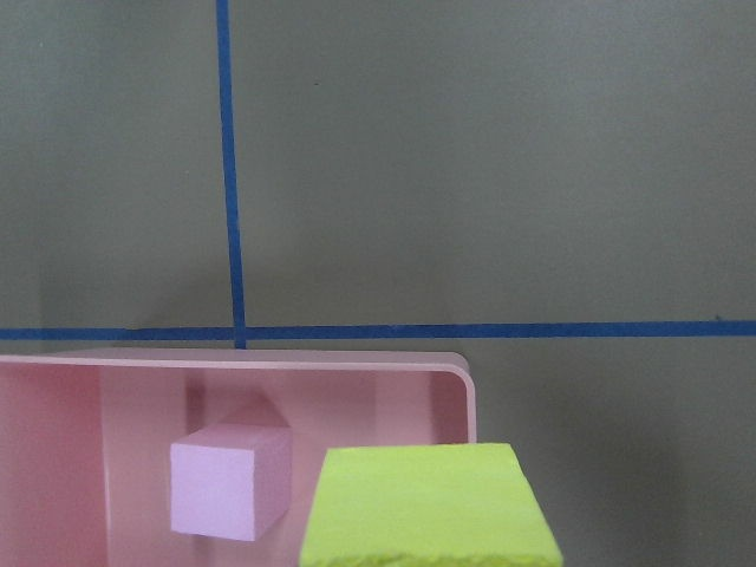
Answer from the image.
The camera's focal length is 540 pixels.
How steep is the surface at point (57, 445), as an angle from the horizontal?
85°
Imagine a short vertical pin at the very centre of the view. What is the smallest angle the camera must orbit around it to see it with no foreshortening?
77°
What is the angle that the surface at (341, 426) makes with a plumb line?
88°
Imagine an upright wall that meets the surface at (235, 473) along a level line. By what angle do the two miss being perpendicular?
0°
